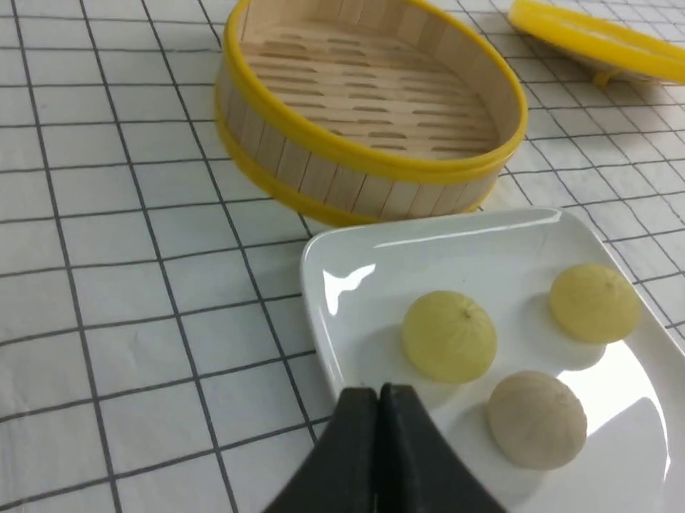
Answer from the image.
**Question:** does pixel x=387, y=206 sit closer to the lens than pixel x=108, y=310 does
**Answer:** Nope

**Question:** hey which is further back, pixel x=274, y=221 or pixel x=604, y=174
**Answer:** Pixel x=604, y=174

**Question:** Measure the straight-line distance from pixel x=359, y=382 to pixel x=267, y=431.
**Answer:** 0.057 m

